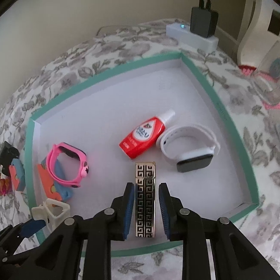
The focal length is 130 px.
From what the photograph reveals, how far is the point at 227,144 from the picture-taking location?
13.2cm

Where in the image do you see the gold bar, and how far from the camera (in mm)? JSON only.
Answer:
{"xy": [145, 202], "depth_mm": 117}

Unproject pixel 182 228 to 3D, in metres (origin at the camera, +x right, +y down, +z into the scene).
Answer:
(0.024, 0.050, 0.061)

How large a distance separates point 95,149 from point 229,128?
0.16 metres

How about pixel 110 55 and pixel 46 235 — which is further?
pixel 110 55

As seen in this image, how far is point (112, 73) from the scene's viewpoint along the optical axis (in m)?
0.18

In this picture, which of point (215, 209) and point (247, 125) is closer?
point (215, 209)

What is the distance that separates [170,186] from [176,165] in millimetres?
30

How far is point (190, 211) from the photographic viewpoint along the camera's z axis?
71 mm

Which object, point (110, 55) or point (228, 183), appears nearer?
point (228, 183)

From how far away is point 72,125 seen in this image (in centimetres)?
18.4

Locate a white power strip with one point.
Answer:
[192,36]

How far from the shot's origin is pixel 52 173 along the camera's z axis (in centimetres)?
12.8

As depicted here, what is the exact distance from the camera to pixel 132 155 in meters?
0.13

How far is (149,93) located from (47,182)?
18.6cm

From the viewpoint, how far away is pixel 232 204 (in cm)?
11.0

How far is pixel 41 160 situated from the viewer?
17.8 cm

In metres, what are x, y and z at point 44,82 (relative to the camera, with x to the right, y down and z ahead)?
(-0.256, -0.160, 0.264)

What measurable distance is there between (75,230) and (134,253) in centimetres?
7.6

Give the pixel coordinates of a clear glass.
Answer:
[278, 84]
